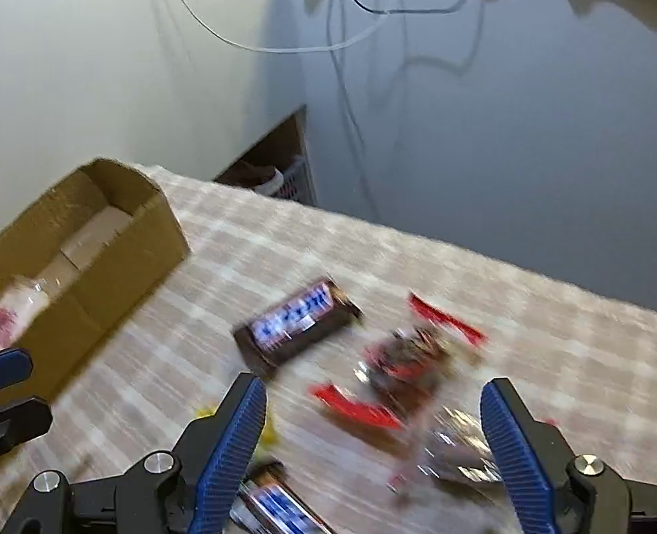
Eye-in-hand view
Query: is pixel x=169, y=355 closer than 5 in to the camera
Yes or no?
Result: no
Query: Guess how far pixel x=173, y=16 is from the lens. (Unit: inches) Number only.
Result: 18.0
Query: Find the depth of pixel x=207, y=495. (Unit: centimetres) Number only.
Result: 6.9
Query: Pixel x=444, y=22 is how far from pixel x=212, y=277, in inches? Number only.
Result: 20.1
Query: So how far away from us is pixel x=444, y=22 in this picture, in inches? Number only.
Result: 20.6
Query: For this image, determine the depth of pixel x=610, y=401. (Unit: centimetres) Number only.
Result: 18.6
